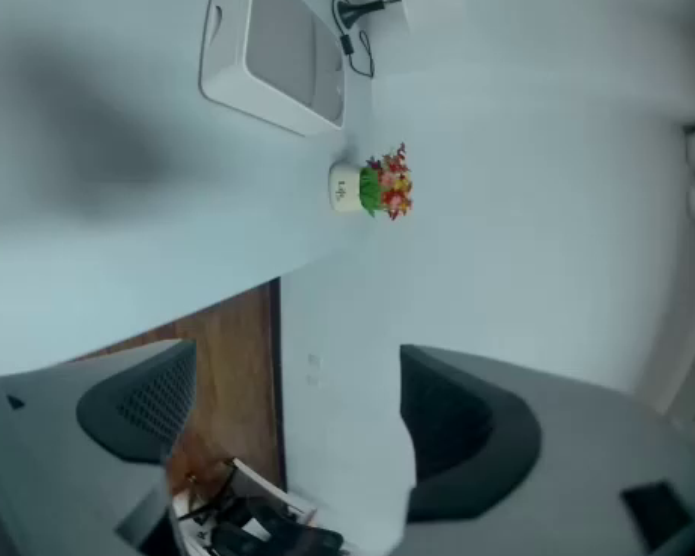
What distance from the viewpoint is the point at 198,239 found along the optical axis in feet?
0.801

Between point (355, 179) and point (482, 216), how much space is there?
0.734 meters

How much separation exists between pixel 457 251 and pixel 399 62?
0.836 m

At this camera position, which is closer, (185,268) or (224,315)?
(185,268)

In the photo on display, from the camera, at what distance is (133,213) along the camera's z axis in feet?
0.527

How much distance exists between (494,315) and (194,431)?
185.6 cm

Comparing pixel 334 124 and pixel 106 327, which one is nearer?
pixel 106 327

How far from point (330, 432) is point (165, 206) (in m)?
2.031

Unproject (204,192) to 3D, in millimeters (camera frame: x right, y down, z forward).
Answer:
(-178, -105, 235)

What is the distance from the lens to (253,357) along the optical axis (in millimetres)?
1586

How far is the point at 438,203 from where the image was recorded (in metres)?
1.006

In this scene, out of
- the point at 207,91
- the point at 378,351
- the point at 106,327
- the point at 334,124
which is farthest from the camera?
the point at 378,351

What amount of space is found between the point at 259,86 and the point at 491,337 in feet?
4.271

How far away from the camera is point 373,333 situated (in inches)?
52.27

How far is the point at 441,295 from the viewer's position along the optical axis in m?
1.123

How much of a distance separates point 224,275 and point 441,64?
3.282ft

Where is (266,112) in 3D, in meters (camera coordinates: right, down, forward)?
(-0.109, -0.240, 0.260)

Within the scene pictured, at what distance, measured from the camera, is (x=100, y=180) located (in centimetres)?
12.0

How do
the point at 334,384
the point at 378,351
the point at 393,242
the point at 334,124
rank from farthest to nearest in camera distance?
the point at 334,384, the point at 378,351, the point at 393,242, the point at 334,124

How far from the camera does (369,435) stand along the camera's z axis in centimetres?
156.2

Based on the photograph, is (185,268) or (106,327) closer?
(106,327)

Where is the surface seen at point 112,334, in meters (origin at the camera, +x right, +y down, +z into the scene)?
(-0.239, 0.074, 0.163)

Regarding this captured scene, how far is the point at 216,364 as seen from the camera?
1.274 metres
